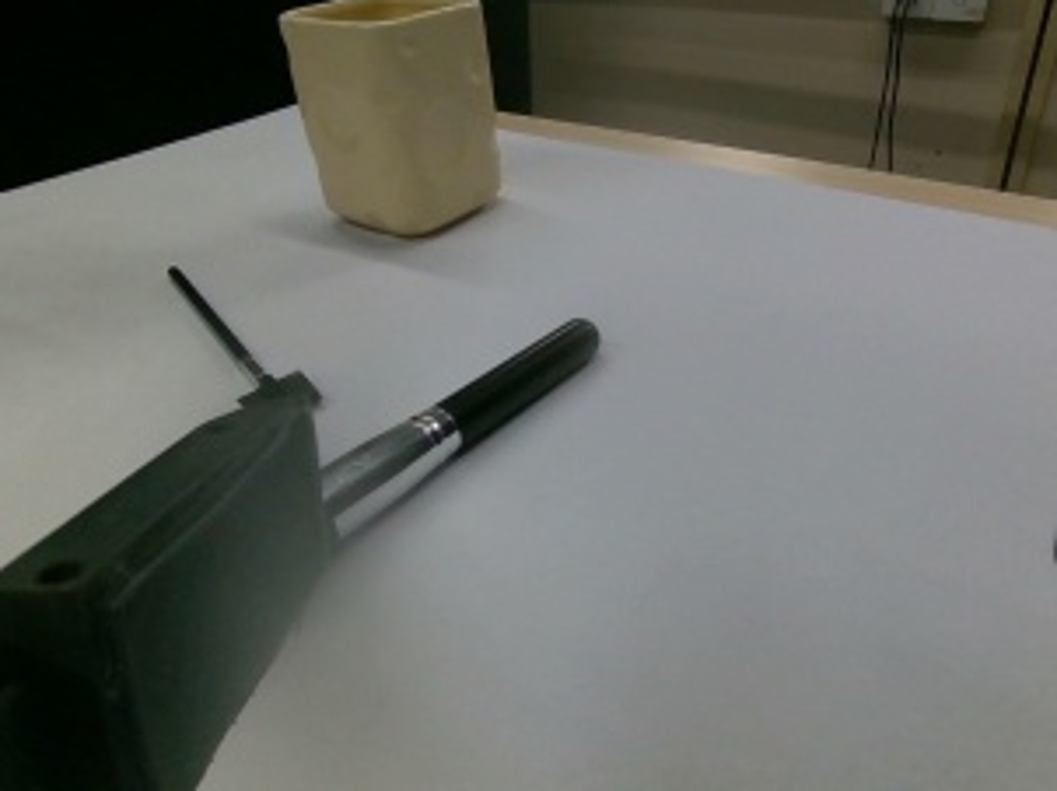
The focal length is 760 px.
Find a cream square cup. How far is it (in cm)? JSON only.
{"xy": [390, 50], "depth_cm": 34.9}
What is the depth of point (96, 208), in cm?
46.4
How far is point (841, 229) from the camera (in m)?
0.397
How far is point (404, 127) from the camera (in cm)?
36.9
